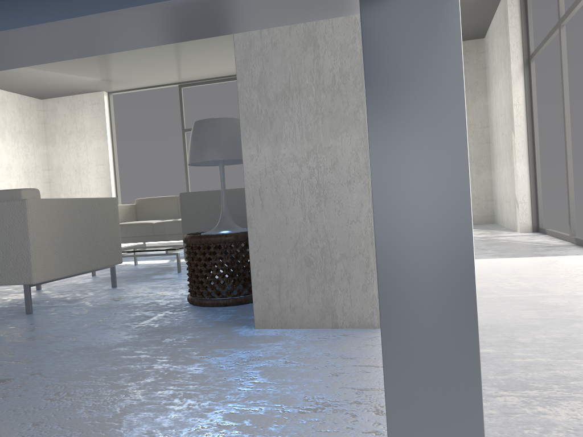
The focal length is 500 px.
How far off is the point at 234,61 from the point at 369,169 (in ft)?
18.7

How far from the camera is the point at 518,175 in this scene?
5.17m

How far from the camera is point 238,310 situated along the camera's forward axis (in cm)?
233

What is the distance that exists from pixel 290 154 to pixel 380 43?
1360mm

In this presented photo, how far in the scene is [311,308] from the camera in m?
1.90

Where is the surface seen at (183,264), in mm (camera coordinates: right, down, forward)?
(-953, 405, 4459)

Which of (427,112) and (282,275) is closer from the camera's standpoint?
(427,112)

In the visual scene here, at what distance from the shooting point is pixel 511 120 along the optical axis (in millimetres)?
5278

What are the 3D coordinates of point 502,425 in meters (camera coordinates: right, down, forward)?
(0.43, 0.42, 1.03)

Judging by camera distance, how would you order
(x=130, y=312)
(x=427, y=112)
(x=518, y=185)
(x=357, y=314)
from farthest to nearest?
(x=518, y=185)
(x=130, y=312)
(x=357, y=314)
(x=427, y=112)

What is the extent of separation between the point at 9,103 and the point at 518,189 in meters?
7.37

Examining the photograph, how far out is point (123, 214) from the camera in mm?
5957

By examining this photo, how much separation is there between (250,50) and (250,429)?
137 centimetres

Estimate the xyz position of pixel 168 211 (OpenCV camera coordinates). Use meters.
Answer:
(-1.48, -0.09, 6.10)

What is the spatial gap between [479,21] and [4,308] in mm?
5852

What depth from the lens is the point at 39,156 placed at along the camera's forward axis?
27.6ft

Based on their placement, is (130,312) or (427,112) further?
(130,312)

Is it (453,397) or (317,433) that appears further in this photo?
(317,433)

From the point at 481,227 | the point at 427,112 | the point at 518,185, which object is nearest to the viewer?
the point at 427,112

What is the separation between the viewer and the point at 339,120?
1.84m

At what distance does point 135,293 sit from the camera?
304 cm

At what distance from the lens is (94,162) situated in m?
8.34
